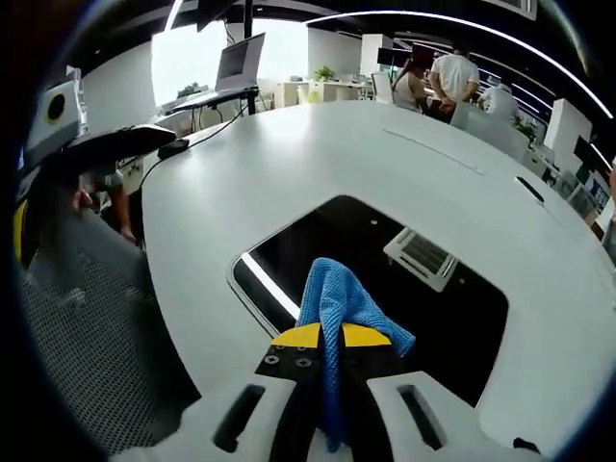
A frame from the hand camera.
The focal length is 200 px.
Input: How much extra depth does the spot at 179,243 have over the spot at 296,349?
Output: ~4.3 inches
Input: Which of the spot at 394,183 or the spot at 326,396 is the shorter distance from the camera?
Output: the spot at 326,396
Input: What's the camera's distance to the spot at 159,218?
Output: ~8.4 inches
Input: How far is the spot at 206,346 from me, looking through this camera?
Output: ~4.4 inches
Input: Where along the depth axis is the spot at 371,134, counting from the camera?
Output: ~17.5 inches
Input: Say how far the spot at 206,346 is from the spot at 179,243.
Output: ~4.9 inches
